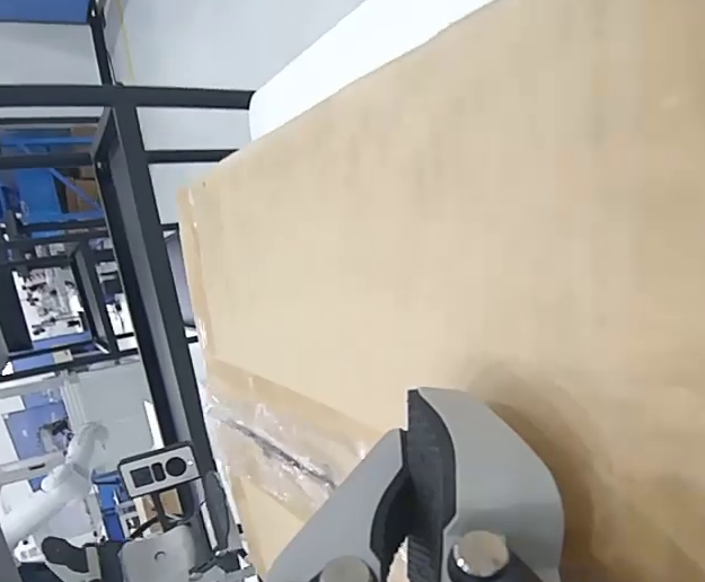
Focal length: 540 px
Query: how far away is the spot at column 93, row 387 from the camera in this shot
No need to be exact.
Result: about 314 centimetres
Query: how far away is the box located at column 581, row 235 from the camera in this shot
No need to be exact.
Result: about 9 centimetres
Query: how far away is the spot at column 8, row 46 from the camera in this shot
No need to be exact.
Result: about 376 centimetres
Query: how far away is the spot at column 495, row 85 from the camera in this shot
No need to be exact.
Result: about 11 centimetres
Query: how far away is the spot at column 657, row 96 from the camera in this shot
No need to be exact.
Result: about 8 centimetres
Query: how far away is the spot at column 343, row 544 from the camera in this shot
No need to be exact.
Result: about 9 centimetres
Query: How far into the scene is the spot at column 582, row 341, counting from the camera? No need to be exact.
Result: about 9 centimetres
